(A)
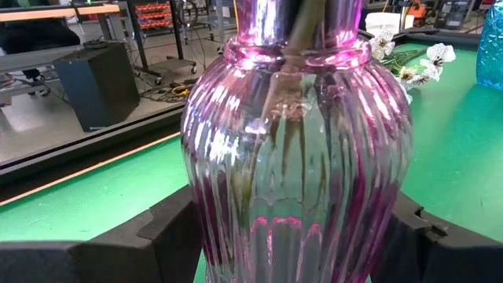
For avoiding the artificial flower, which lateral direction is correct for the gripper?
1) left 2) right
1)
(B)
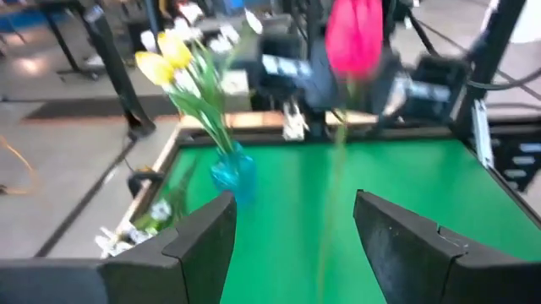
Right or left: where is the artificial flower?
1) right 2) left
2)
